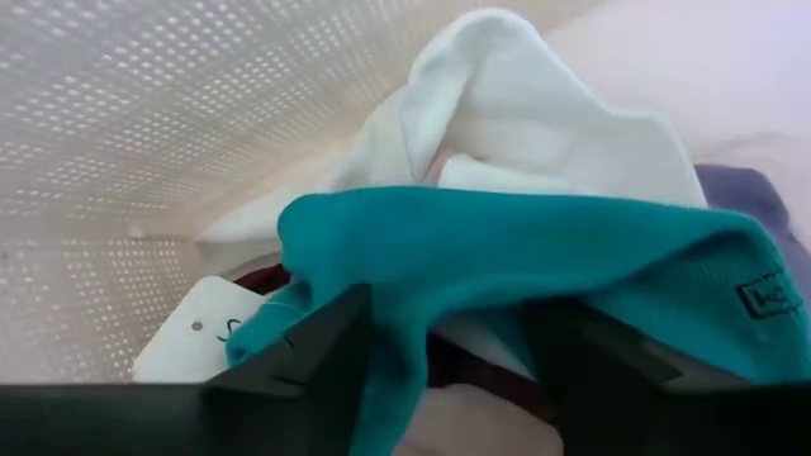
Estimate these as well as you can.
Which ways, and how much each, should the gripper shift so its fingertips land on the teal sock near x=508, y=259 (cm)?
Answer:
right: 1cm, then up: 2cm, then back: 1cm
